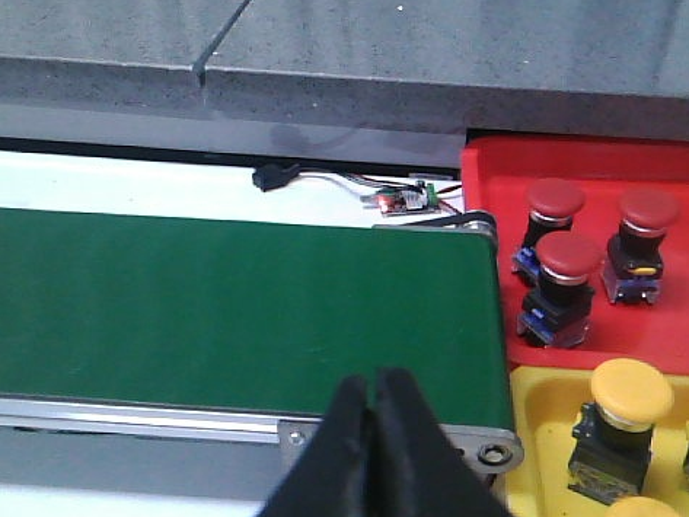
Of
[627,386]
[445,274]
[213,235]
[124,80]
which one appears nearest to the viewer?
[627,386]

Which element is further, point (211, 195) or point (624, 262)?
point (211, 195)

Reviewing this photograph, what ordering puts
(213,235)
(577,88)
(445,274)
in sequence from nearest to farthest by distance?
1. (445,274)
2. (213,235)
3. (577,88)

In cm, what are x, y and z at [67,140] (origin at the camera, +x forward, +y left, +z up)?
(65.9, 25.1, 10.7)

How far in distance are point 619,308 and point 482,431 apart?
0.663 ft

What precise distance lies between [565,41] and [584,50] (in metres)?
0.02

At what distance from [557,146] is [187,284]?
0.33 metres

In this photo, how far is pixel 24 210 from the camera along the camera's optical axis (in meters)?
0.47

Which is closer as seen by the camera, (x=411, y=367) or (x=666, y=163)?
(x=411, y=367)

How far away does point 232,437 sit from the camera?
1.143ft

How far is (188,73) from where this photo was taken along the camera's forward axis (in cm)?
58.0

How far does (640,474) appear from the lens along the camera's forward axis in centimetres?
35.4

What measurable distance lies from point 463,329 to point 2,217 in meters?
0.30

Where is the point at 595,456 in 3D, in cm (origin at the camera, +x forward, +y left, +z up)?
(36.1, -12.5, -9.9)

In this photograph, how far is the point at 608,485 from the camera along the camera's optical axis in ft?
1.20

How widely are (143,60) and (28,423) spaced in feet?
1.10

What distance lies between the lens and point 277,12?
26.50 inches

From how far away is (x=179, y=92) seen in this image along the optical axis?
1.948 feet

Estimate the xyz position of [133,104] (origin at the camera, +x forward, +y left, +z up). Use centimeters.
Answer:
(60.7, 17.7, 13.0)

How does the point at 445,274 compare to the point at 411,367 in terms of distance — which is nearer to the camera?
the point at 411,367

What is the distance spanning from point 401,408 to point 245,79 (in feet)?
1.69

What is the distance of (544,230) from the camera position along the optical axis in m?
0.47

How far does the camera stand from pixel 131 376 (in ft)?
1.17
